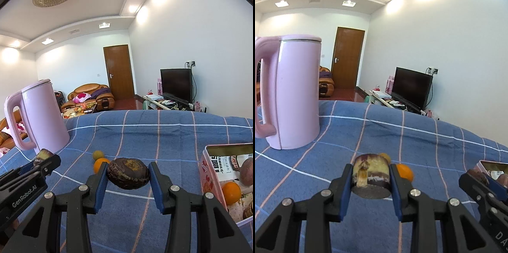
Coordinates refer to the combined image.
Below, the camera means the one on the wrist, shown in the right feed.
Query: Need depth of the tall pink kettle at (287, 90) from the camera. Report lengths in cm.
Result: 17.0 centimetres
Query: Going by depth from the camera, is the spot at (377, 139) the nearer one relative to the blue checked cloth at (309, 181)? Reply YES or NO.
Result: NO
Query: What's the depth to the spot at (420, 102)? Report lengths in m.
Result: 1.572 metres
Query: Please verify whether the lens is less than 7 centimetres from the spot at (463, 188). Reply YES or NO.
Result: NO
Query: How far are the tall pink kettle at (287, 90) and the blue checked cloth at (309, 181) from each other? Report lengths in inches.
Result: 5.9 inches
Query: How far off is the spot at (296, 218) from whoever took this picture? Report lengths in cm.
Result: 5.3 centimetres
